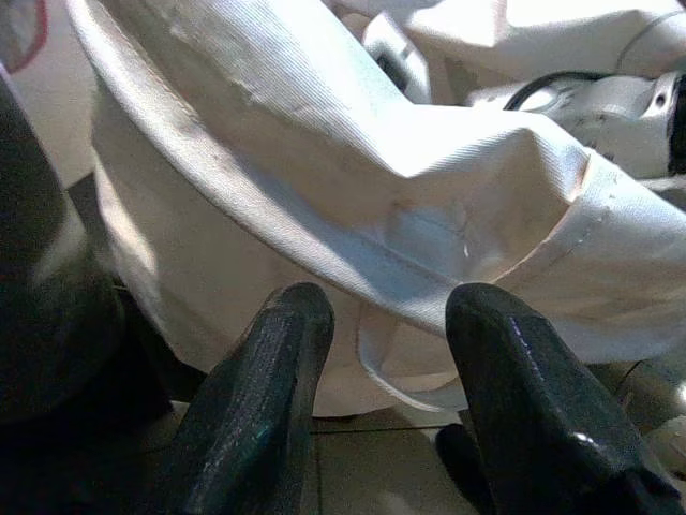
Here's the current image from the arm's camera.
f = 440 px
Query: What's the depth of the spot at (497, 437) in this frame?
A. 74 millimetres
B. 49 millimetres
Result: A
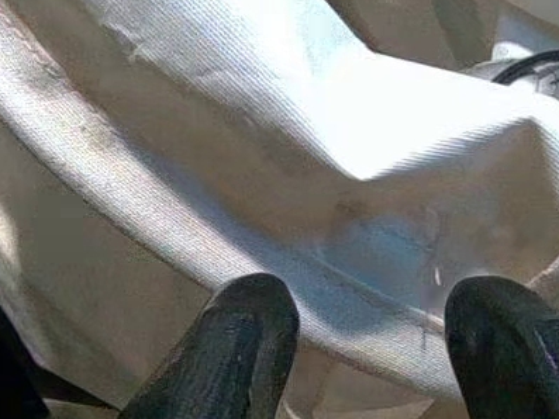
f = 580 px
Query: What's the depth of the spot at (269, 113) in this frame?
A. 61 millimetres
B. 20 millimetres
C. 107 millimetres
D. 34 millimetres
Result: C
